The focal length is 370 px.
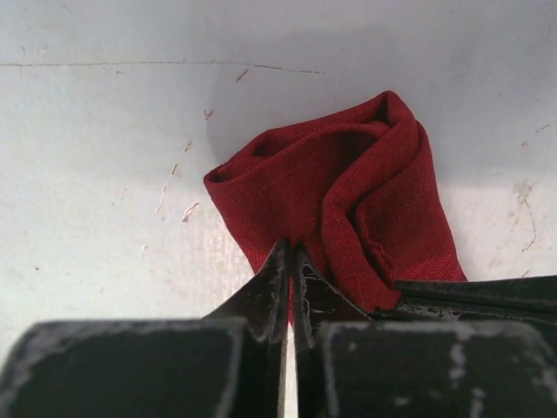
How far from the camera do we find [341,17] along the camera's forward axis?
0.130 meters

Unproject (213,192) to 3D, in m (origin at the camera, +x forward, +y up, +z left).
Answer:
(0.138, 0.006, 0.023)

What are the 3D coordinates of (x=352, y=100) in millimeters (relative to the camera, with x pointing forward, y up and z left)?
(144, 42, -29)

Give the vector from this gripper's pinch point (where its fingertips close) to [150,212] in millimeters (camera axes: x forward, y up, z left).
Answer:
(12, 17, 60)

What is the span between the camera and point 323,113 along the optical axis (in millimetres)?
146

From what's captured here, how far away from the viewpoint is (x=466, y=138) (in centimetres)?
15.4

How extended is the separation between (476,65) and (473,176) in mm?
48

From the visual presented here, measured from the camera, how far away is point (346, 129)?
13.3 cm

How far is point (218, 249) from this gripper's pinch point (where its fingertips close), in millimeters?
40

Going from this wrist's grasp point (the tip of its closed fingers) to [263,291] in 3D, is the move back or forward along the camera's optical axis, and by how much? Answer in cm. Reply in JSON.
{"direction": "back", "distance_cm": 5.3}

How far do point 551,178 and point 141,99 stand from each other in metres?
0.181

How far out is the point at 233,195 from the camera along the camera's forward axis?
0.133 meters

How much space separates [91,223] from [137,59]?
0.072 meters

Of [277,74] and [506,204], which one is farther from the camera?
[506,204]

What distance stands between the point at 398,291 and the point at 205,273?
0.311 ft

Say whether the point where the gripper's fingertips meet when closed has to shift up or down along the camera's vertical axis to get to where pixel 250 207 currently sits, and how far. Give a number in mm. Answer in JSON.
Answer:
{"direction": "up", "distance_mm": 19}

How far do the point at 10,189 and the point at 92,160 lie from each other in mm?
36

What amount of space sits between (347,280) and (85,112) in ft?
0.367

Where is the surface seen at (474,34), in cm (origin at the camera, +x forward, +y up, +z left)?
(13.5, 6.5, -7.3)

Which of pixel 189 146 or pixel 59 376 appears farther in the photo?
pixel 189 146

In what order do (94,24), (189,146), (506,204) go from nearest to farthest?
(94,24), (189,146), (506,204)

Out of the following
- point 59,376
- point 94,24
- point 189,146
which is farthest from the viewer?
point 189,146

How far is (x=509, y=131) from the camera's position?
0.505 ft

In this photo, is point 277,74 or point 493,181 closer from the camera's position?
point 277,74

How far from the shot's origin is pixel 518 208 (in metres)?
0.173

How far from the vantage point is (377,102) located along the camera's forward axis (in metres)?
0.141

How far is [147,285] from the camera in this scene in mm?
179
